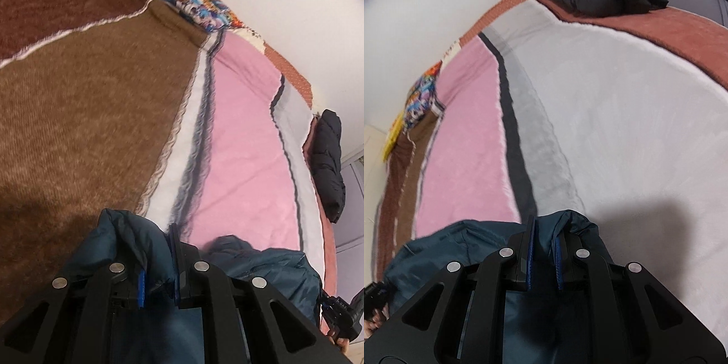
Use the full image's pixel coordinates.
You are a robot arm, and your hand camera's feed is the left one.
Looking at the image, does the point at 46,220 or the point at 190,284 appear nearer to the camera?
the point at 190,284

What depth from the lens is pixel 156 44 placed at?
1.312ft

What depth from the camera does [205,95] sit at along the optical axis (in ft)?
1.276

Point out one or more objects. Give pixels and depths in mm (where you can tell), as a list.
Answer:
- pink band (245, 145)
- dark teal padded jacket (135, 238)
- brown blanket (54, 123): 163 mm
- colourful pillow (202, 8)
- black padded garment (328, 166)

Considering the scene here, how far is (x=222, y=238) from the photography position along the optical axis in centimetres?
22.6

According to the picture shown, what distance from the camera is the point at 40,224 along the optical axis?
12.1cm

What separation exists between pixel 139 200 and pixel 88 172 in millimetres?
60

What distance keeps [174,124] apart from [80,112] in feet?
0.456

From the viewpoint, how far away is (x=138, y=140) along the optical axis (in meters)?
0.224

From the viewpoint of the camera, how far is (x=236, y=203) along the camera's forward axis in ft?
0.937

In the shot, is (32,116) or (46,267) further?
(32,116)

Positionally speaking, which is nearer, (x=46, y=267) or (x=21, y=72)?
(x=46, y=267)

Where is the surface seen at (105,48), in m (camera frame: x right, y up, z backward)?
(-0.137, 0.260, -0.272)

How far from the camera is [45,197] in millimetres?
134

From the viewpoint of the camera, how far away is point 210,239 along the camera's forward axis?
22.8cm

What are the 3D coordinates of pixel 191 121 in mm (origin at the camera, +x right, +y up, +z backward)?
(17, 102, -307)

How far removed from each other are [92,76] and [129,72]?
75mm

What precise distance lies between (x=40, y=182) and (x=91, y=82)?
0.166m
